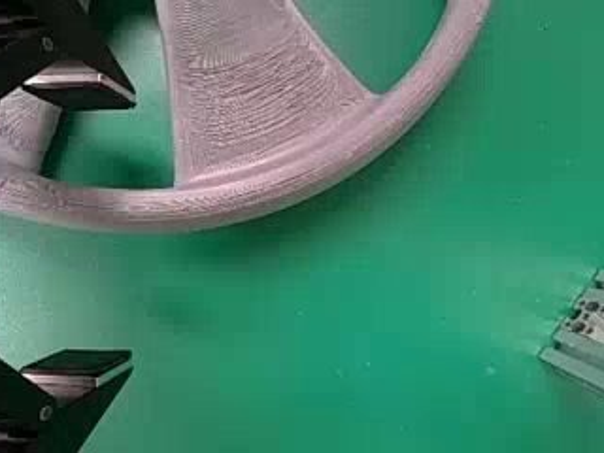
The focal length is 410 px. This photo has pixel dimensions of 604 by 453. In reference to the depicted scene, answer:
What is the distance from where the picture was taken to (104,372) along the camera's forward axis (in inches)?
4.89

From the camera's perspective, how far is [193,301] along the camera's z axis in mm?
189

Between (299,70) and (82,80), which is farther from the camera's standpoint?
(299,70)

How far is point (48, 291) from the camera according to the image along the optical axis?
0.181 m

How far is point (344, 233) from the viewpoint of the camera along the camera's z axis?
19.8 cm

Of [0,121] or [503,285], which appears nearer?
[0,121]

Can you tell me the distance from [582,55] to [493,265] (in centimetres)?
12.5

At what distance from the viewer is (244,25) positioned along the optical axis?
0.178 m

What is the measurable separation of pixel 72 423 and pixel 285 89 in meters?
0.143

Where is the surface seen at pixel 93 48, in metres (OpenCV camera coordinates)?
(-0.059, -0.051, 0.118)

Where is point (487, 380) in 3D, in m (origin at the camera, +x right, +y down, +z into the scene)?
(0.098, 0.082, 0.210)

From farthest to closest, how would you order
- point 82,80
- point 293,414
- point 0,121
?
point 293,414
point 0,121
point 82,80

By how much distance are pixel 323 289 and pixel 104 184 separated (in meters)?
0.110

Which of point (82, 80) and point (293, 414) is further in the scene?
point (293, 414)

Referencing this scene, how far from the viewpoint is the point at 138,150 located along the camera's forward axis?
0.184 metres

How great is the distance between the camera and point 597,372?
0.179 meters

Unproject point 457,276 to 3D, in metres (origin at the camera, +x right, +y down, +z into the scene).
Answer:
(0.080, 0.026, 0.206)

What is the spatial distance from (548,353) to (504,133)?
119mm

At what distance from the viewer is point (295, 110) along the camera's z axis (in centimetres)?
17.9

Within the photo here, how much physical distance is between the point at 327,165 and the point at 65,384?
0.109m

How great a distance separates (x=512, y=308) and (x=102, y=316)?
20.2cm

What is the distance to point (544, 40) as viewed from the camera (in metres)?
0.211

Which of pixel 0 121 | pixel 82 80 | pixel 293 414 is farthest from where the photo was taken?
pixel 293 414
